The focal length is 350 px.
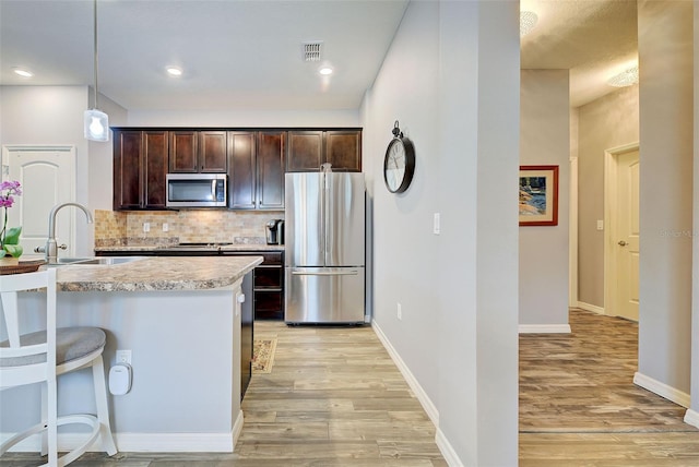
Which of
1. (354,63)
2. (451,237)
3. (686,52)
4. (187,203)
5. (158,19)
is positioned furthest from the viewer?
(187,203)

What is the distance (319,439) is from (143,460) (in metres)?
0.84

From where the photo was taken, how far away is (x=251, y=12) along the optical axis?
2564mm

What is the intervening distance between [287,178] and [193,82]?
1.44 metres

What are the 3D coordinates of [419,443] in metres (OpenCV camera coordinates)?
(0.37, 1.10, 1.80)

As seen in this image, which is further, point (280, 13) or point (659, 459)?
point (280, 13)

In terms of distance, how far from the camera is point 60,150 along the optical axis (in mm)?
3875

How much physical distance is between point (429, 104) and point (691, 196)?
1.85m

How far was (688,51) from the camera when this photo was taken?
2213 millimetres

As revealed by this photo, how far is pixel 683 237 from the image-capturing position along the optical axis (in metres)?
2.27

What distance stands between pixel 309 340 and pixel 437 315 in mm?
1883

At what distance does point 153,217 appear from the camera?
475cm

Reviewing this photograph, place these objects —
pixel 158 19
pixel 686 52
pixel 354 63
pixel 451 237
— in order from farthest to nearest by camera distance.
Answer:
pixel 354 63 → pixel 158 19 → pixel 686 52 → pixel 451 237

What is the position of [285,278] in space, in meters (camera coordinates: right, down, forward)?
(-0.74, 0.53, 4.01)

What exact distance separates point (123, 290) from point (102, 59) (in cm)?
291

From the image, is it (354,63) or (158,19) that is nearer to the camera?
(158,19)

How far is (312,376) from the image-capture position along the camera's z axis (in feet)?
8.52

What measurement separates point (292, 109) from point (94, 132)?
9.16 ft

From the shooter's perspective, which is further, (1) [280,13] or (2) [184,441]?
(1) [280,13]

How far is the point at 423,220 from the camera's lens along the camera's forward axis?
2.17 metres

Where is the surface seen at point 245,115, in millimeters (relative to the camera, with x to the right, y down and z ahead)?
(-1413, -1605, 4676)

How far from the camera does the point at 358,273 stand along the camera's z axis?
3951 millimetres

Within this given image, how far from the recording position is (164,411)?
173cm
